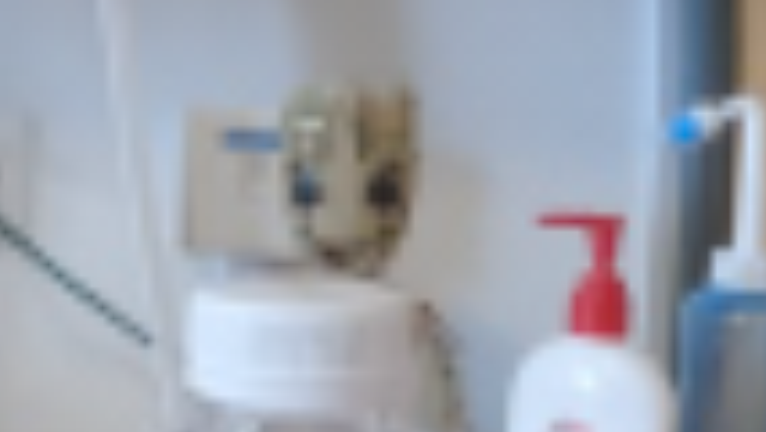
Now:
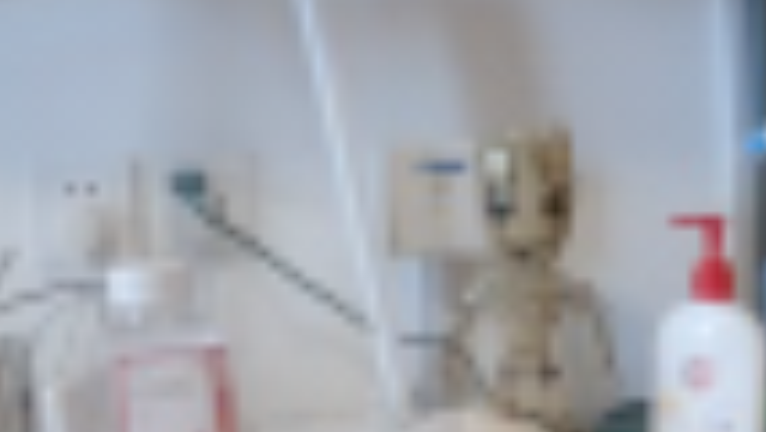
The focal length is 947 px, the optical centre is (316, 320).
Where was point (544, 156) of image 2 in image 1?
[370, 122]
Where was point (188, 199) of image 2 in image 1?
out of view
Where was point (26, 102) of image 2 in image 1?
out of view
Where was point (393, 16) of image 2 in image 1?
out of view
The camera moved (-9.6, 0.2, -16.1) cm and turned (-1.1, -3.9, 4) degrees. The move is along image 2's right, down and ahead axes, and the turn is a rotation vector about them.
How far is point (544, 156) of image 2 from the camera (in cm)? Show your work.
Match in image 1: (370, 122)
Lens distortion: too large to triangulate
Depth by eye ~ 58.7 cm
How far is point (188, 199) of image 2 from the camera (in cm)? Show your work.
Match in image 1: out of view, so can't triangulate
Depth by eye ~ 72.0 cm
